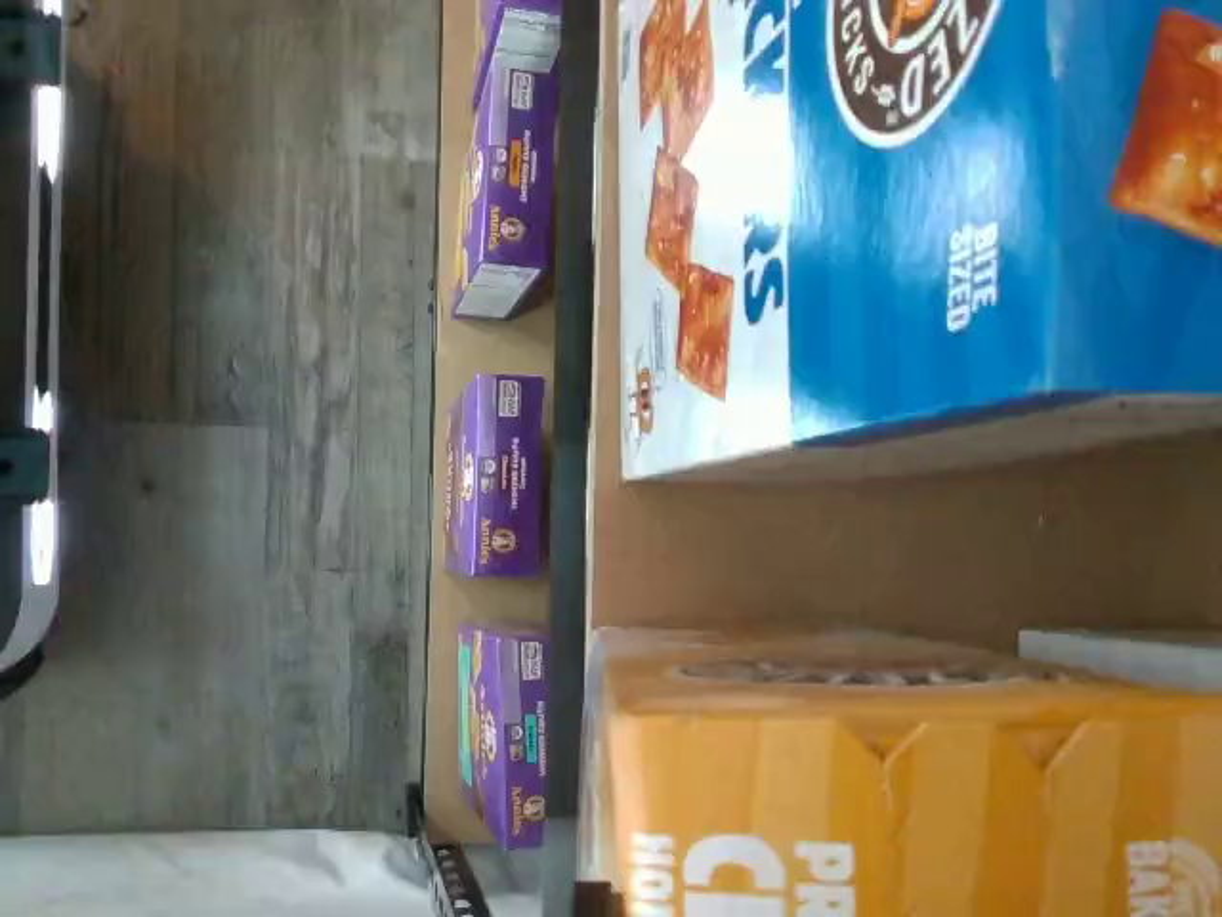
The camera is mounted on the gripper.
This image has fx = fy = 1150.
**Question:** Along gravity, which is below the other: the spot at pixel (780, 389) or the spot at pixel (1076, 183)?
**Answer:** The spot at pixel (780, 389).

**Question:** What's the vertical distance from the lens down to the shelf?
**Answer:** 328 millimeters.

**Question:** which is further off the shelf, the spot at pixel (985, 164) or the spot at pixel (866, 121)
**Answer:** The spot at pixel (985, 164).

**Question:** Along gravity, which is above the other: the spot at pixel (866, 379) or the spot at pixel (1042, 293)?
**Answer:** The spot at pixel (1042, 293).

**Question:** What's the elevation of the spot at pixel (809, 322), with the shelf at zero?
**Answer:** 142 millimeters.

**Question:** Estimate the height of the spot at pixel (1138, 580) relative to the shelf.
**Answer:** 0 millimeters.

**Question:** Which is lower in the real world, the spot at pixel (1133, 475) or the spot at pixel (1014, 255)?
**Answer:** The spot at pixel (1133, 475).

